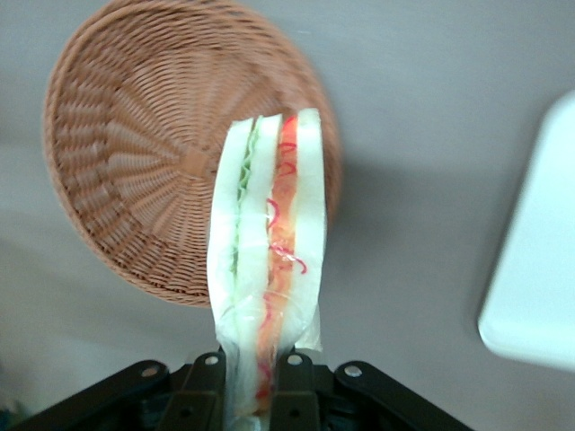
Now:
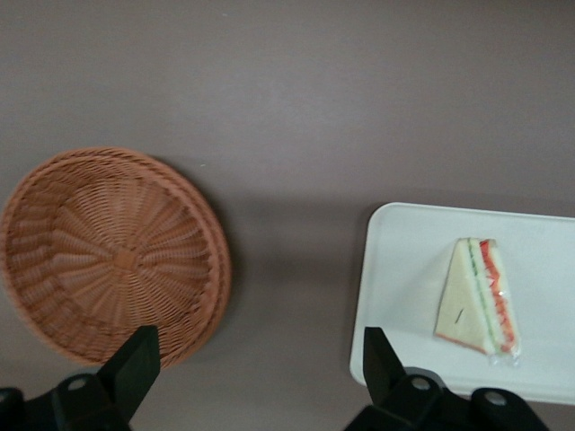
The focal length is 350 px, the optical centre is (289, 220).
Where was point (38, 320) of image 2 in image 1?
[93, 232]
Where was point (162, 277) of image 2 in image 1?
hidden
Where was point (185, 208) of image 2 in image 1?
[277, 94]
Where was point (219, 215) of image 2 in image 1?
hidden
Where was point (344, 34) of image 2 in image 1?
out of view
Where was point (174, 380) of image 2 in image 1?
hidden
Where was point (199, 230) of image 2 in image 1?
hidden
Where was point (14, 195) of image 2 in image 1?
[59, 62]
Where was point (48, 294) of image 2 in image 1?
[105, 203]
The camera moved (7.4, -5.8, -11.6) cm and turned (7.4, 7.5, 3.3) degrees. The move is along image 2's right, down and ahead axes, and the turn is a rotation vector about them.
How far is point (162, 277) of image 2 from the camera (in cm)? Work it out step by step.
Match in image 1: hidden, so can't triangulate
Depth ≈ 46.7 cm
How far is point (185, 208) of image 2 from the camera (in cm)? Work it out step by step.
Match in image 1: (277, 94)
Lens distortion: small
Without the rotation = (277, 94) rotated by (-7.4, -7.5, -3.3) degrees = (226, 144)
Shift in y = 144 - 208 = -64 px
Pixels from centre = 144 - 220 = -76 px
Depth = (focal length * move down - pixels from centre * move ahead) / shift = (350 * (-5.8) - (-76) * (-11.6)) / (-64) = (-2030 - 881.6) / (-64) = -2911.6 / (-64) = 45.5 cm
